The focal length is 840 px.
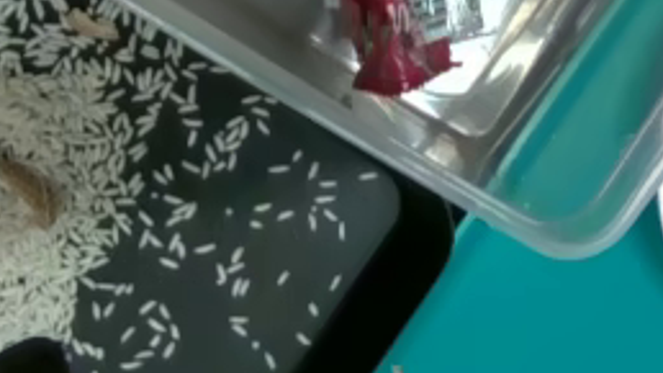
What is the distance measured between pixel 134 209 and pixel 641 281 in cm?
19.9

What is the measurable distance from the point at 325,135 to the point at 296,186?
0.021 meters

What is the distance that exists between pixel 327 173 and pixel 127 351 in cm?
9.3

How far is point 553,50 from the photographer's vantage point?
0.989ft

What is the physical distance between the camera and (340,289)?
1.058ft

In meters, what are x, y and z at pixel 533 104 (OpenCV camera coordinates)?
(0.075, -0.030, 0.303)

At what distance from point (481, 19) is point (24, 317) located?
185 mm

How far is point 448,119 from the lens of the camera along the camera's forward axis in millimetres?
308

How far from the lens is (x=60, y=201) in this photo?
11.90 inches

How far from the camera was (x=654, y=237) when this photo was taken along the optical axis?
332 mm

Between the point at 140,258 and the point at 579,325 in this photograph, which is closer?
the point at 140,258

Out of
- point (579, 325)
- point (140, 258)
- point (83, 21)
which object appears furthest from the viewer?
point (579, 325)

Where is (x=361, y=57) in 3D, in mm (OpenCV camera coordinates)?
(9, -38, 247)

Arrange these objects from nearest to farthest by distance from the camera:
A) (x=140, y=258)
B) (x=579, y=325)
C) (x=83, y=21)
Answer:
(x=83, y=21)
(x=140, y=258)
(x=579, y=325)

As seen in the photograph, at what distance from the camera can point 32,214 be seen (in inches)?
11.89

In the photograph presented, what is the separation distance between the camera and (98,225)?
12.04 inches

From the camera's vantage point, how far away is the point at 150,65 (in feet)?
0.967

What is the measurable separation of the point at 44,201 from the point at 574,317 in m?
0.202

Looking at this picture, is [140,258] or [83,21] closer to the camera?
[83,21]

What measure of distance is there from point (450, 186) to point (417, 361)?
0.131 metres

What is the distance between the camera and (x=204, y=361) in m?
0.323

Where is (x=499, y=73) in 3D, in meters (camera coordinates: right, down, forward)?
(0.063, -0.042, 0.305)

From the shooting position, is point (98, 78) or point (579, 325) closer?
point (98, 78)
